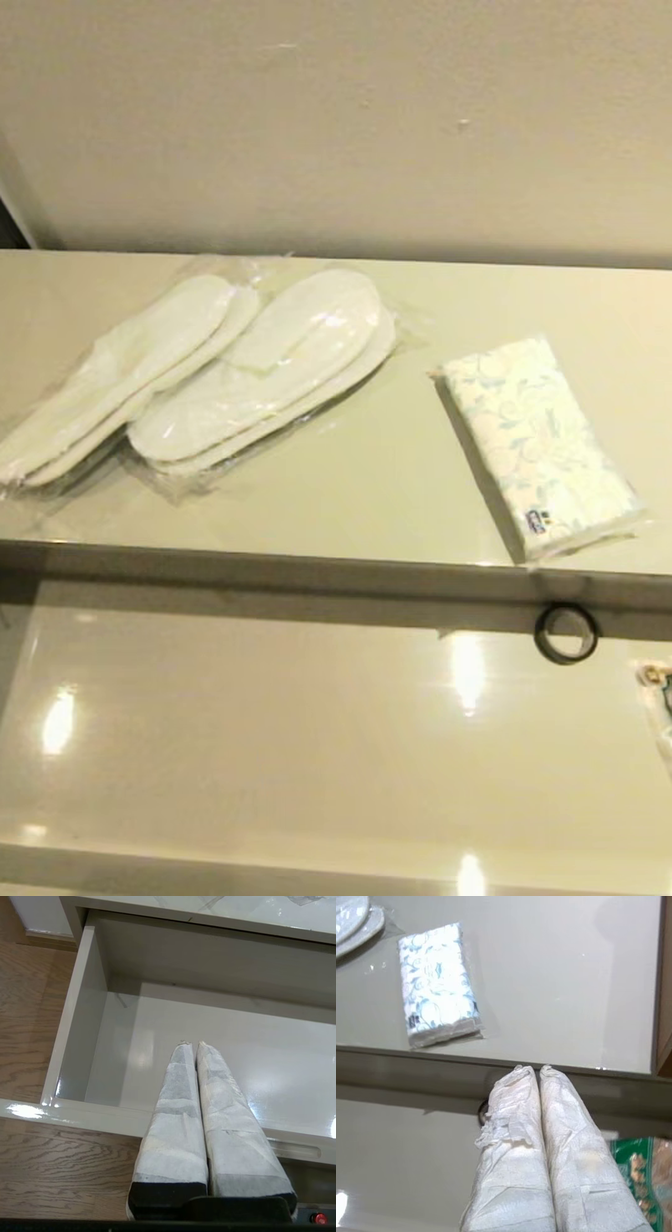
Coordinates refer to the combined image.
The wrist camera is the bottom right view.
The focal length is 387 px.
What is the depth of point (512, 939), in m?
0.599
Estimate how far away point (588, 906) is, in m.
0.607
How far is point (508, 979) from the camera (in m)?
0.570
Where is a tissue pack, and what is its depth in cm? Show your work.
Pixel: (438, 984)
Opposite edges: (402, 993), (469, 978)
Apparent size = √((469 − 402)² + (993 − 978)²) = 69 px
Actual size ≈ 9.8 cm
Depth = focal length × actual size ÷ apparent size = 387 × 9.8 ÷ 69 = 55.0 cm
